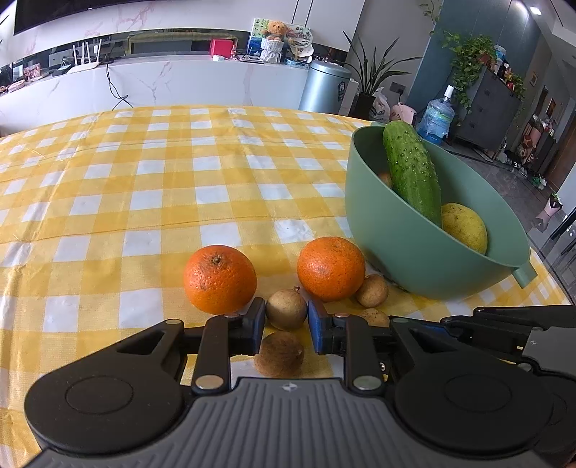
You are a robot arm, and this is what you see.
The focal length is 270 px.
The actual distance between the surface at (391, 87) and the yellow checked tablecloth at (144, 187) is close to 243 centimetres.
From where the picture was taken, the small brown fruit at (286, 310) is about 15 centimetres away.
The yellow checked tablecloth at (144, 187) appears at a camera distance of 23 centimetres.
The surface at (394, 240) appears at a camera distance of 17 centimetres.
